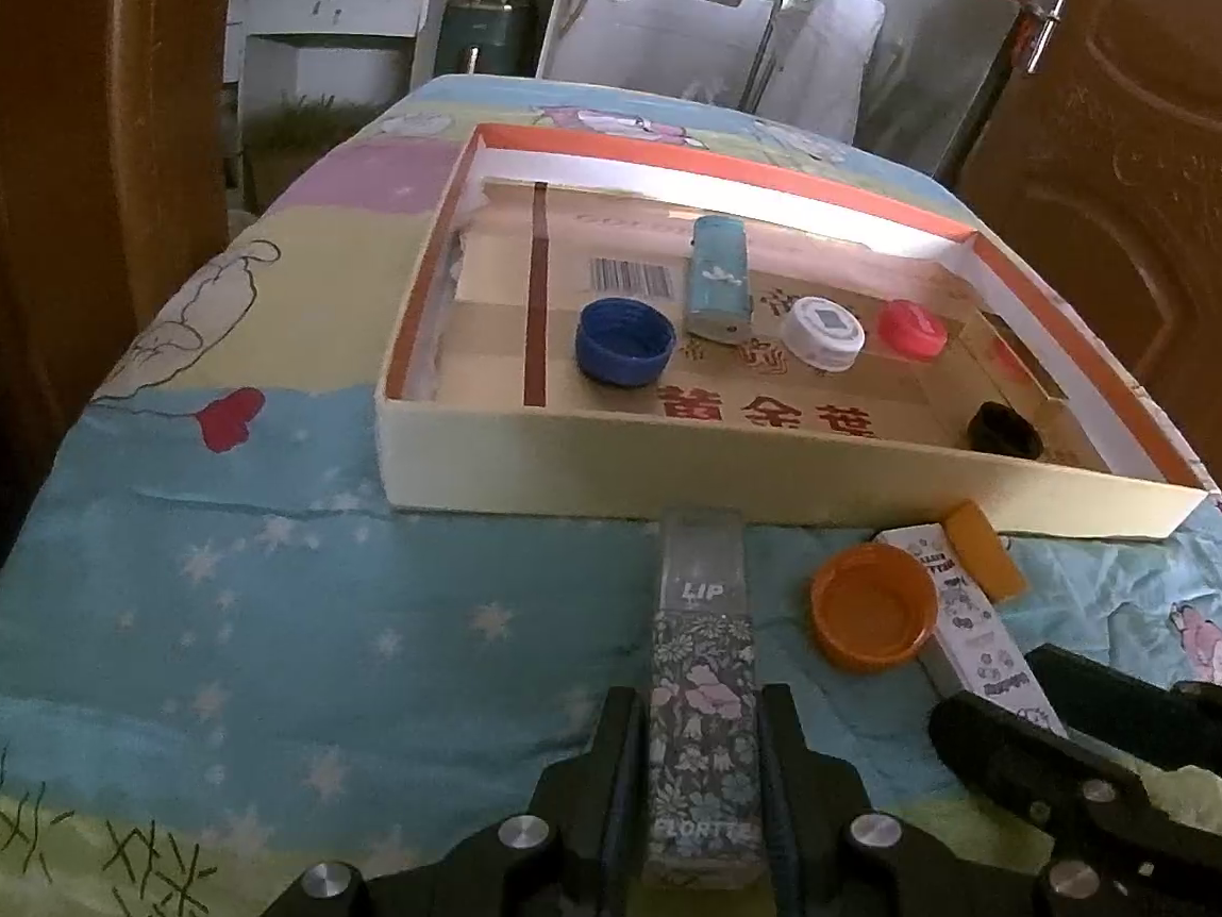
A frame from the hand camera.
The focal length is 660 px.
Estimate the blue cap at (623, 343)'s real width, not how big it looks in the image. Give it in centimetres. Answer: The blue cap at (623, 343) is approximately 3 centimeters in width.
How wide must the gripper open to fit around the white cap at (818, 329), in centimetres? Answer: The true width of the white cap at (818, 329) is 3 centimeters.
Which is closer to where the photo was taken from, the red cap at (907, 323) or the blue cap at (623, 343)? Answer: In this photo, of the red cap at (907, 323) and the blue cap at (623, 343), the one closer to the camera is the blue cap.
